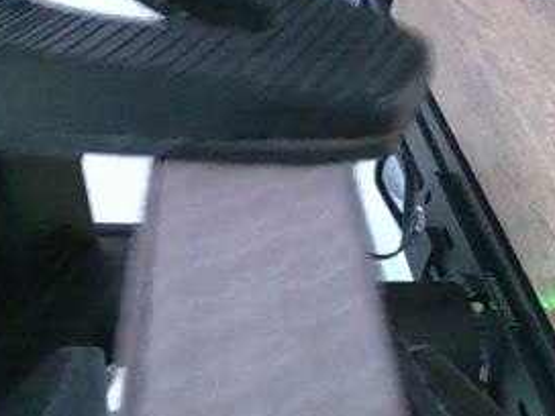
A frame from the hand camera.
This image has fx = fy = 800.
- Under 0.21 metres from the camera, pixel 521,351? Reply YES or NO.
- NO.
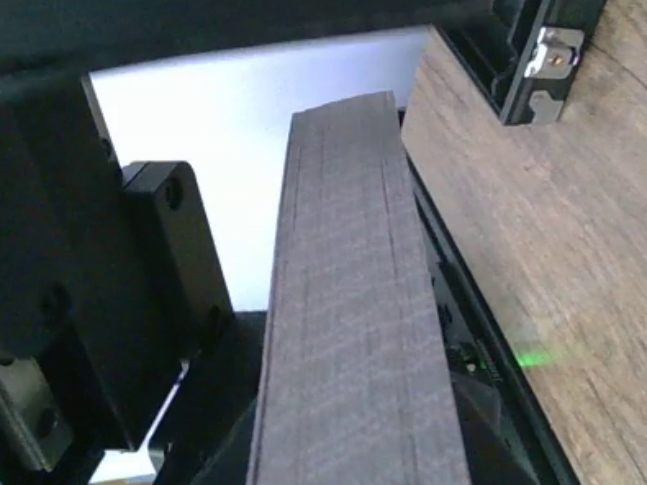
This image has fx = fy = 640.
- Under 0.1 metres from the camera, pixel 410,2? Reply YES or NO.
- YES.
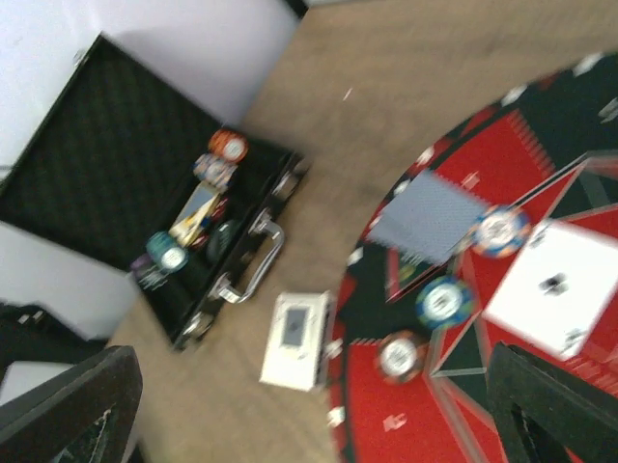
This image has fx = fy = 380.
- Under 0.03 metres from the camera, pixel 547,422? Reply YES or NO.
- NO.
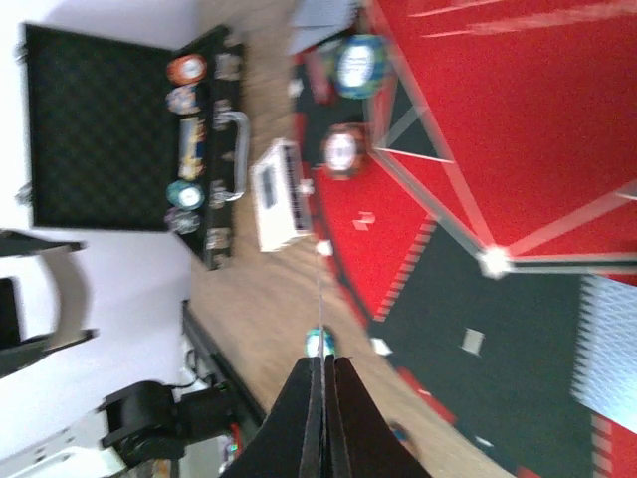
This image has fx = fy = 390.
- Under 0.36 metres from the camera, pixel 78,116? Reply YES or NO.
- NO.
